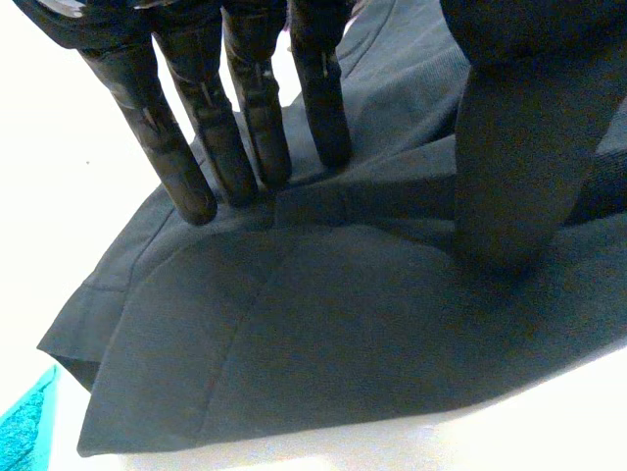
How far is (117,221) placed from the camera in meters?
0.544

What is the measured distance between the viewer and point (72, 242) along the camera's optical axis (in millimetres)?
494

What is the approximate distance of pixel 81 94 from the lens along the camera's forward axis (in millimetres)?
544

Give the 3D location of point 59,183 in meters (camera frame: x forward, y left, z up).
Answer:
(0.496, 0.332, 0.071)

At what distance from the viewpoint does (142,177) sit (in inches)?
23.31

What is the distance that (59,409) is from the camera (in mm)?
203

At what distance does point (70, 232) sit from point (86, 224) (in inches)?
0.94

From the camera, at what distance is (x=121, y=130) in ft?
1.905

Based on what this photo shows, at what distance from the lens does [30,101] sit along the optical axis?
491 mm

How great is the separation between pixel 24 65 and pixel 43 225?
0.213 metres

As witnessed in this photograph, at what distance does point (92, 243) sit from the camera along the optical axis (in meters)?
0.512

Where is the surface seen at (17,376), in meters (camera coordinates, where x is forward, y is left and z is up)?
(0.301, 0.235, -0.108)

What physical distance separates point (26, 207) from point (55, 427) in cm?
37.1

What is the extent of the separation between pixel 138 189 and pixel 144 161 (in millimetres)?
51

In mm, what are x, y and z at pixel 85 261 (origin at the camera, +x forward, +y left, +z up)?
(477, 286, -28)

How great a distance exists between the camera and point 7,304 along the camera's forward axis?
1.408 ft
